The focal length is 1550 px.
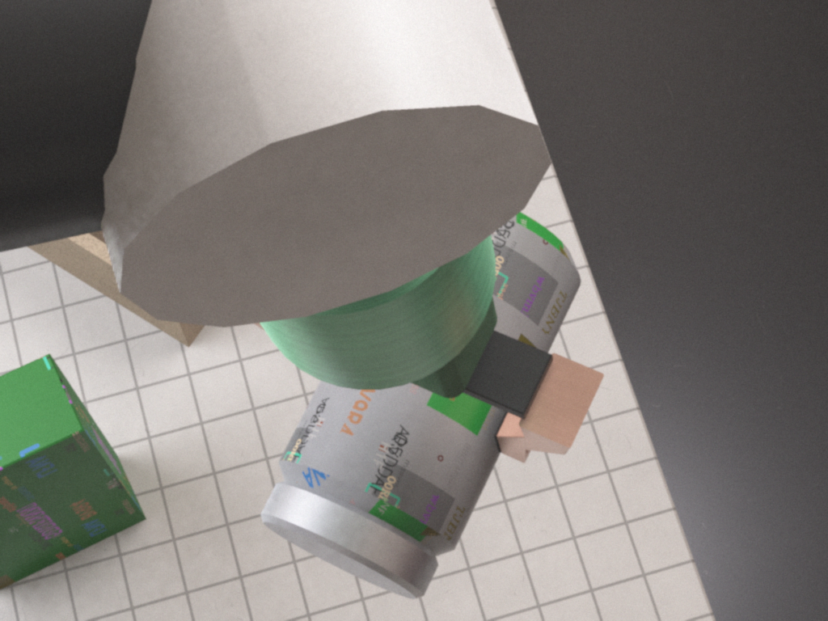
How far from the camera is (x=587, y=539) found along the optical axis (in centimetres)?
85.8

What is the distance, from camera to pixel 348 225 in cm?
27.9

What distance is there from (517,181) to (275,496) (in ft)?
0.793

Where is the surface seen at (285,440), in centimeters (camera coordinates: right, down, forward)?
(-7.3, 7.3, 87.7)

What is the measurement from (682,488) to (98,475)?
0.985 meters

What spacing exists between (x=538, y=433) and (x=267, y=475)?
441 millimetres

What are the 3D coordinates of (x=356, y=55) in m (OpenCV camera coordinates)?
(-0.009, -0.040, 0.245)

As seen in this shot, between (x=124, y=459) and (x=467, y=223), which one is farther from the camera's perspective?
(x=124, y=459)

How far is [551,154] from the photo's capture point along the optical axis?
1.767 metres

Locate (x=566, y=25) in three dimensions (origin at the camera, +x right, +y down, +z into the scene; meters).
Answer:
(0.179, -0.335, 1.826)

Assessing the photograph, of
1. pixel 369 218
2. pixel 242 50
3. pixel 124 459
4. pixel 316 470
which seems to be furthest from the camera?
pixel 124 459

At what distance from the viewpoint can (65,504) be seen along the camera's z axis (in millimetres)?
769

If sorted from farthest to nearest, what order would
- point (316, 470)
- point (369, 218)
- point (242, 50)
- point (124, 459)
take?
1. point (124, 459)
2. point (316, 470)
3. point (369, 218)
4. point (242, 50)

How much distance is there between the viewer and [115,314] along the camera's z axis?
2.959 ft

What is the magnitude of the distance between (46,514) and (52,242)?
0.170 metres

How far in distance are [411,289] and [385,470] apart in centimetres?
14.7

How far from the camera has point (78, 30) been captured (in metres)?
0.251

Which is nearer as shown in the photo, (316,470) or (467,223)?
(467,223)

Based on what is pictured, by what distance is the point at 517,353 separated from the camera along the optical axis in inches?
17.72

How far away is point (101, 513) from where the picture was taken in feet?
2.659

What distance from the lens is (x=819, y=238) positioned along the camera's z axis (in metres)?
1.733

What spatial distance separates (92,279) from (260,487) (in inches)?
6.07
